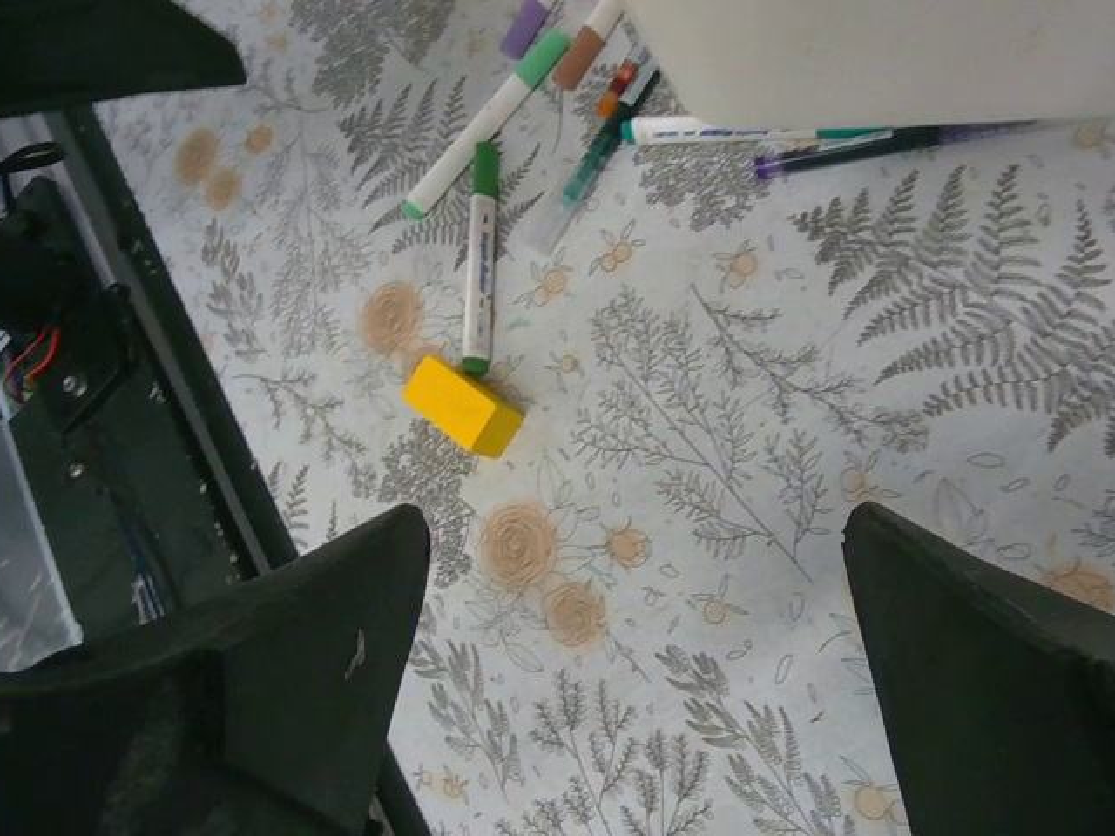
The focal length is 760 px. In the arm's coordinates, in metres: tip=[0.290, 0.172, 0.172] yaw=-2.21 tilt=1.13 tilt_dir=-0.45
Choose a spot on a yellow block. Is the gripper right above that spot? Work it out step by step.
Yellow block: at (460, 408)
Going straight down, the gripper lands at: (797, 558)
Gap right in the picture ≈ -0.144 m
Gap up in the picture ≈ 0.068 m
Picture right, in the arm's axes = (cos(yaw), sin(yaw)) = (cos(-2.21), sin(-2.21)) = (-0.597, -0.803)
Picture up, in the arm's axes = (-sin(yaw), cos(yaw)) = (0.803, -0.597)
Move = gap right × picture right + gap up × picture up = -0.144 × (-0.597, -0.803) + 0.068 × (0.803, -0.597) = (0.141, 0.075) m
New position = tip + move = (0.290, 0.172) + (0.141, 0.075) = (0.431, 0.247) m
Length of the move = √(0.141² + 0.075²) = 0.160 m
Lined up (within 0.02 m)? 0.160 ≥ 0.02, so no
